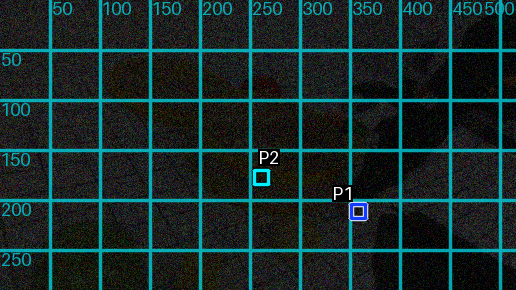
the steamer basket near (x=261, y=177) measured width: 19.7 cm
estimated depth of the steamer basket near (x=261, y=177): 42.4 cm
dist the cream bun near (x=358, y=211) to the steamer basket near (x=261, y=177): 14.7 cm
